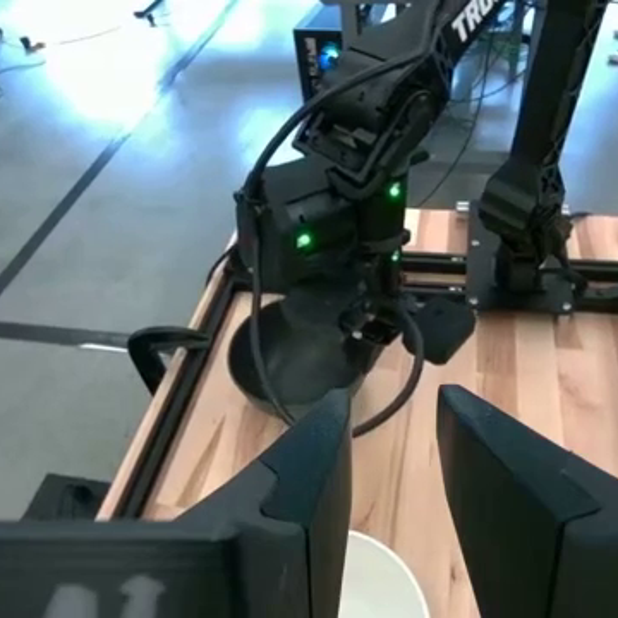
Looking through the camera, the white bowl at (378, 575) is about 0.428 m away.
In the eye-in-hand camera, the up/down gap between the gripper's aim and the white bowl at (378, 575) is 0.280 m down.
